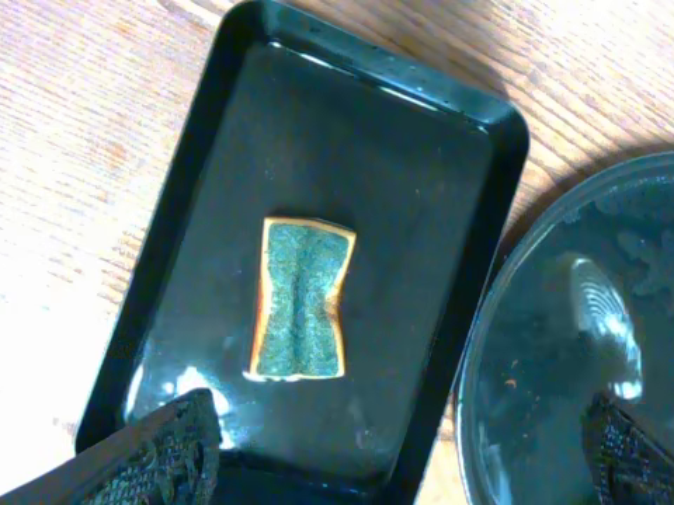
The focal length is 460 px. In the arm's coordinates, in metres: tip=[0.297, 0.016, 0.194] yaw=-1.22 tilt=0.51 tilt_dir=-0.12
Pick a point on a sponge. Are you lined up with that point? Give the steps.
Sponge: pixel (306, 244)
Going straight down, the gripper lands at: (324, 308)
Offset right in the picture ≈ -0.011 m
Offset up in the picture ≈ 0.037 m
Picture right, in the arm's axes = (cos(yaw), sin(yaw)) = (cos(-1.22), sin(-1.22)) = (0.344, -0.939)
Picture up, in the arm's axes = (-sin(yaw), cos(yaw)) = (0.939, 0.344)
Move = offset right * picture right + offset up * picture up = -0.011 * (0.344, -0.939) + 0.037 * (0.939, 0.344) = (0.031, 0.023) m
Goal = tip + move = (0.297, 0.016) + (0.031, 0.023) = (0.328, 0.039) m
Distance to move = sqrt(0.031^2 + 0.023^2) = 0.039 m
Lined up (within 0.02 m)? 0.039 >= 0.02, so no
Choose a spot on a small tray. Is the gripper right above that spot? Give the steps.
Small tray: pixel (337, 135)
Going straight down, the gripper lands at: (324, 308)
Offset right in the picture ≈ 0.009 m
Offset up in the picture ≈ 0.108 m
Picture right, in the arm's axes = (cos(yaw), sin(yaw)) = (cos(-1.22), sin(-1.22)) = (0.344, -0.939)
Picture up, in the arm's axes = (-sin(yaw), cos(yaw)) = (0.939, 0.344)
Move = offset right * picture right + offset up * picture up = 0.009 * (0.344, -0.939) + 0.108 * (0.939, 0.344) = (0.105, 0.029) m
Goal = tip + move = (0.297, 0.016) + (0.105, 0.029) = (0.402, 0.045) m
Distance to move = sqrt(0.105^2 + 0.029^2) = 0.109 m
Lined up (within 0.02 m)? 0.109 >= 0.02, so no
